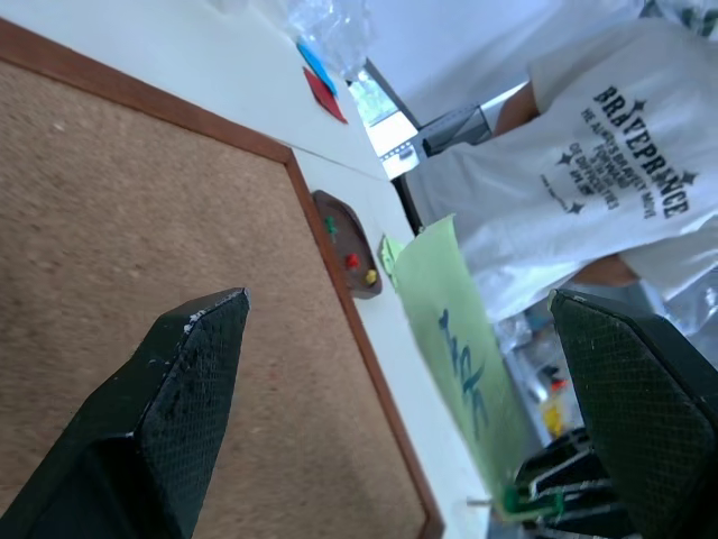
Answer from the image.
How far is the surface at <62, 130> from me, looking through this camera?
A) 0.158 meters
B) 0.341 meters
A) 0.158 meters
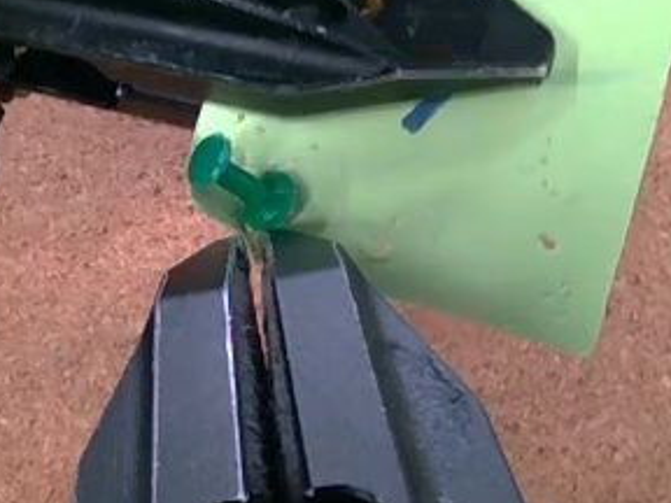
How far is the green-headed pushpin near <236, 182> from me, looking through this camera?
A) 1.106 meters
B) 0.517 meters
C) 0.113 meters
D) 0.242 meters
C) 0.113 meters
